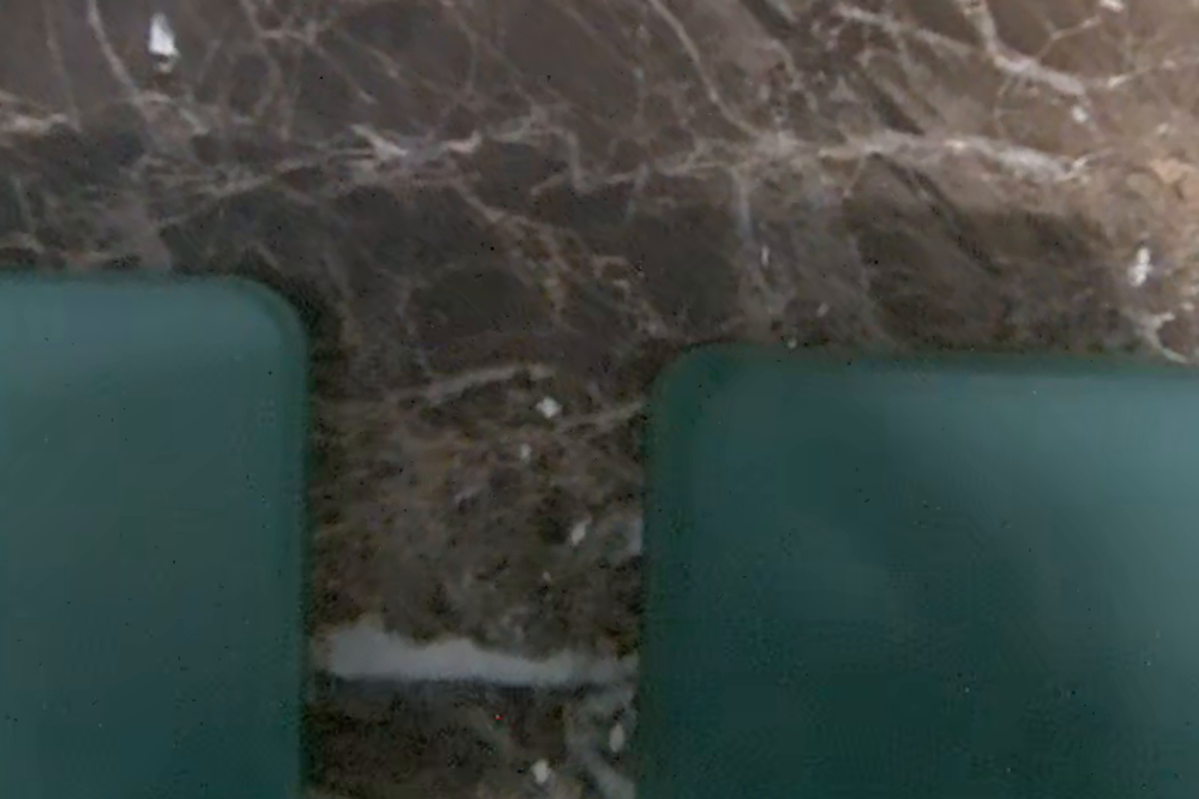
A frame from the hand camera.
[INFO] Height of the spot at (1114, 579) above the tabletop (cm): 2.7
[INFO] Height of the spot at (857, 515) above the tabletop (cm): 2.6
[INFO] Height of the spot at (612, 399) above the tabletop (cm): 0.0
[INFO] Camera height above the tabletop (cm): 13.6
